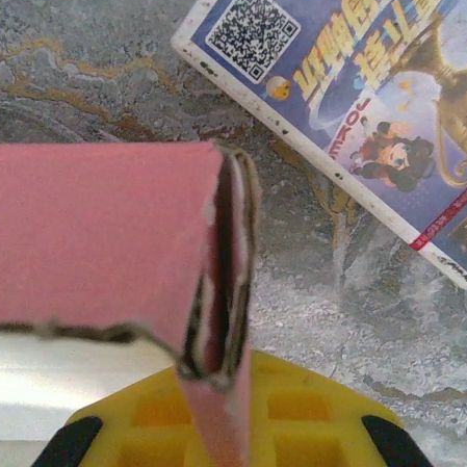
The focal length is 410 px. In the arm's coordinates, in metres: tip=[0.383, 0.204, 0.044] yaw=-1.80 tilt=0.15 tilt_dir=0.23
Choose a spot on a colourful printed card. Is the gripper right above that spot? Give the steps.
Colourful printed card: pixel (391, 83)
Spot straight below the gripper: (236, 306)
Error right in the picture ≈ 0.033 m
Error up in the picture ≈ 0.062 m
Picture right, in the arm's axes = (cos(yaw), sin(yaw)) = (cos(-1.80), sin(-1.80)) = (-0.227, -0.974)
Picture up, in the arm's axes = (-sin(yaw), cos(yaw)) = (0.974, -0.227)
Move = error right × picture right + error up × picture up = 0.033 × (-0.227, -0.974) + 0.062 × (0.974, -0.227) = (0.053, -0.046) m
Target = tip + move = (0.383, 0.204) + (0.053, -0.046) = (0.436, 0.158) m
Length of the move = √(0.053² + (-0.046)²) = 0.070 m
Lined up (within 0.02 m)? 0.070 ≥ 0.02, so no
